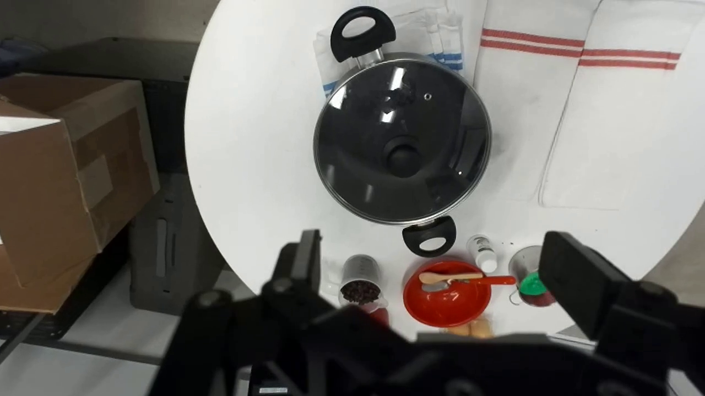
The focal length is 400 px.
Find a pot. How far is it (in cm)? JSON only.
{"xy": [381, 34], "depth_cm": 50.9}
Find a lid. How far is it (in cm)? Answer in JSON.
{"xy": [369, 181], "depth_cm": 60.3}
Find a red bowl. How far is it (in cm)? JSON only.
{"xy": [441, 308], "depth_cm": 83.0}
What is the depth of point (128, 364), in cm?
123.2
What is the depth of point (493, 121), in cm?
65.6
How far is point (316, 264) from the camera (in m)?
0.134
